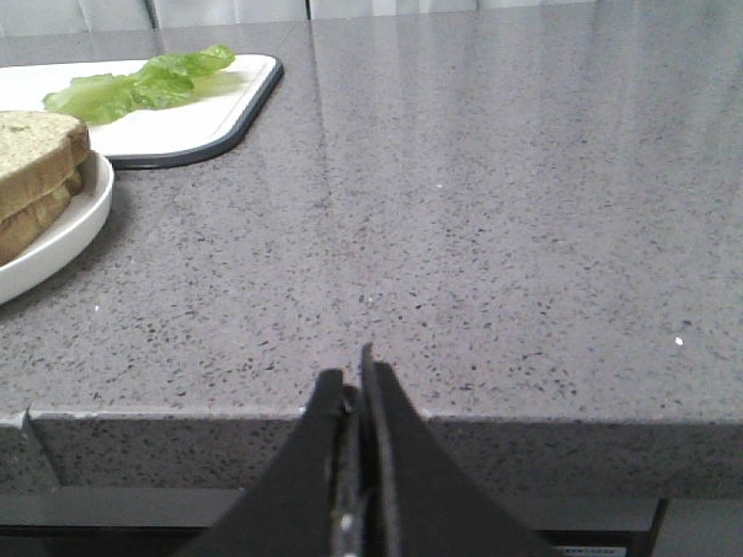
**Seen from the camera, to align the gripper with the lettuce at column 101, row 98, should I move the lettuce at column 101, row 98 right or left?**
right

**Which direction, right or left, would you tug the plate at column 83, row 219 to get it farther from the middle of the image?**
left

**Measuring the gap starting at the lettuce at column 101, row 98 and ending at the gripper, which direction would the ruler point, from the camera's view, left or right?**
right

